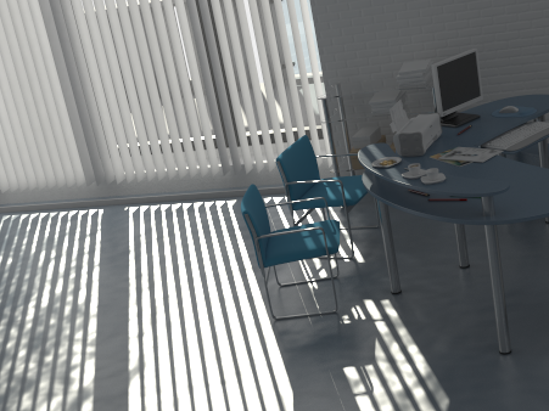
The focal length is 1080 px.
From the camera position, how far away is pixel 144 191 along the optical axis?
30.7 ft

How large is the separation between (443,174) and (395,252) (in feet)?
3.23

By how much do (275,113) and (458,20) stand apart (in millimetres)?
1641

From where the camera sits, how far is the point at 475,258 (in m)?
6.74

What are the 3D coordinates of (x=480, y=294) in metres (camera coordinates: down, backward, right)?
(0.52, -6.24, 1.17)

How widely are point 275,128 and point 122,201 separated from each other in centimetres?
154

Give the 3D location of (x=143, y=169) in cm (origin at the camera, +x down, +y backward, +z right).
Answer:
(-31, -922, -113)

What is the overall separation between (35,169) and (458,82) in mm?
4232

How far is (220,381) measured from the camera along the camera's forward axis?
581 centimetres

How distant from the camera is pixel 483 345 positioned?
18.6ft

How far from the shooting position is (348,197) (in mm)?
7015

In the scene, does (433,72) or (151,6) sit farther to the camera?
(151,6)

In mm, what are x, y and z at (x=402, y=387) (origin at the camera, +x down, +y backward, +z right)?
(912, -5407, 638)

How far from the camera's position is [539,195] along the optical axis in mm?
5431

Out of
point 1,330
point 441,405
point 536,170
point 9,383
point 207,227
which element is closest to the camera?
point 441,405

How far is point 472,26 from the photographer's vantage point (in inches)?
304

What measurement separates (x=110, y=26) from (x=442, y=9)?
302 centimetres

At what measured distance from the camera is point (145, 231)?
8.40 m

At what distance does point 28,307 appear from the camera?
290 inches

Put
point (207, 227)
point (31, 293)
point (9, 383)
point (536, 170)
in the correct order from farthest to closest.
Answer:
point (207, 227), point (31, 293), point (9, 383), point (536, 170)

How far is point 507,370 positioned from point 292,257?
4.85 feet

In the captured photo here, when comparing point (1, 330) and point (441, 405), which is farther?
point (1, 330)
